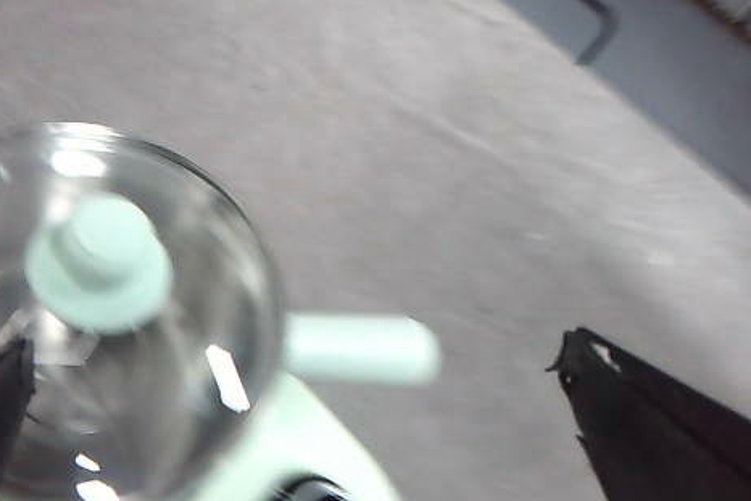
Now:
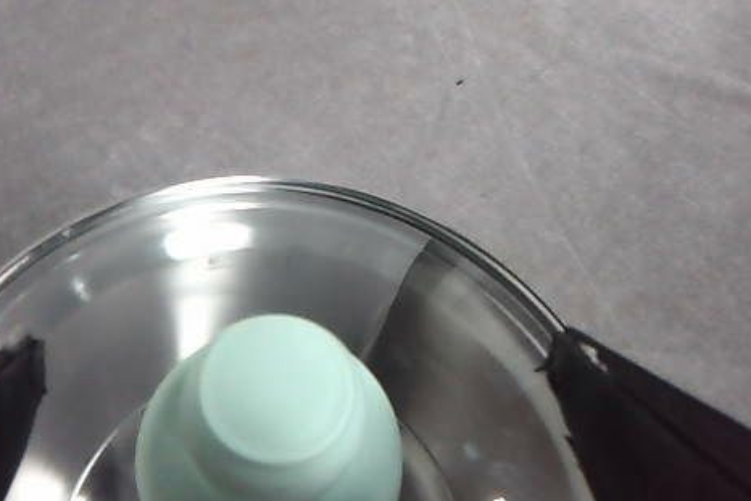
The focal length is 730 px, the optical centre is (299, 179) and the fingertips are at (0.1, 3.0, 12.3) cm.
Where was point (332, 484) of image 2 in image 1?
[135, 278]
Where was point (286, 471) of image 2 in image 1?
[116, 266]
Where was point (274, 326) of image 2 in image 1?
[118, 203]
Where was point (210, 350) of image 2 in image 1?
[83, 209]
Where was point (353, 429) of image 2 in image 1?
[149, 257]
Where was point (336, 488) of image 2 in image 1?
[135, 281]
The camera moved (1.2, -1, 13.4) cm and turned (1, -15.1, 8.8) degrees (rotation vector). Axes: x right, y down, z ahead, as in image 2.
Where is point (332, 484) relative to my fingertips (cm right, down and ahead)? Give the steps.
Match in image 1: (135, 278)
Lens distortion: small
With the camera's turn undone = (135, 278) rotated by (-1, 15.1, -8.8) degrees = (347, 298)
Shift in y = 298 − 484 = -186 px
Pixels from centre = 298 − 179 = 119 px
Depth = (focal length × move down − pixels from centre × move ahead) ÷ shift = (730 × (-1) − 119 × 13.4) ÷ (-186) = (-730 − 1594.6) ÷ (-186) = -2324.6 ÷ (-186) = 12.5 cm
Right of the camera = (x − centre x) × depth ÷ focal length = (332 − 299) × 12.5 ÷ 730 = 0.6 cm
Down from the camera = (y − centre y) × depth ÷ focal length = (484 − 179) × 12.5 ÷ 730 = 5.2 cm
Offset = (right, down, depth) − fingertips = (0.6, 5.2, 12.5) − (0.1, 3.0, 12.3) = (0.5, 2.2, 0.2) cm
Is that point where the fingertips would close? no
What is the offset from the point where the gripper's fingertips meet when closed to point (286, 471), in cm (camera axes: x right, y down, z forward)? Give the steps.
Match in image 1: (116, 266)
Lens distortion: small
With the camera's turn undone = (116, 266) rotated by (-1, 15.1, -8.8) degrees = (327, 288)
Shift in y = 288 − 471 = -183 px
Pixels from centre = 288 − 179 = 109 px
Depth = (focal length × move down − pixels from centre × move ahead) ÷ shift = (730 × (-1) − 109 × 13.4) ÷ (-183) = (-730 − 1460.6) ÷ (-183) = -2190.6 ÷ (-183) = 12.0 cm
Right of the camera = (x − centre x) × depth ÷ focal length = (286 − 299) × 12.0 ÷ 730 = -0.2 cm
Down from the camera = (y − centre y) × depth ÷ focal length = (471 − 179) × 12.0 ÷ 730 = 4.8 cm
Offset = (right, down, depth) − fingertips = (-0.2, 4.8, 12.0) − (0.1, 3.0, 12.3) = (-0.3, 1.8, -0.3) cm
Is that point where the fingertips would close? maybe
